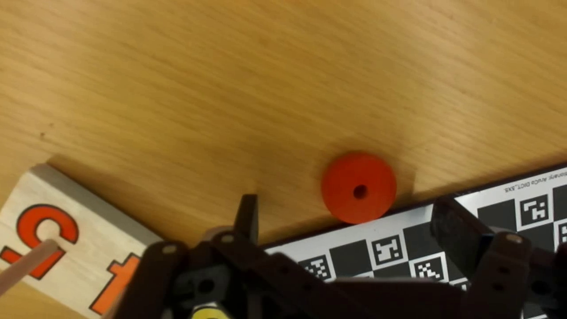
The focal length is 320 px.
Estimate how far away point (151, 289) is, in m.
0.089
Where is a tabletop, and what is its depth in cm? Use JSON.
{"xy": [177, 88], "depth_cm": 14.5}
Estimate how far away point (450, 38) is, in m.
0.147
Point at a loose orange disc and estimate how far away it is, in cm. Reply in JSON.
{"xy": [350, 177], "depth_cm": 15.5}
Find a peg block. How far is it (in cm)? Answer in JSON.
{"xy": [91, 241], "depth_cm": 14.9}
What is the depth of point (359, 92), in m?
0.152
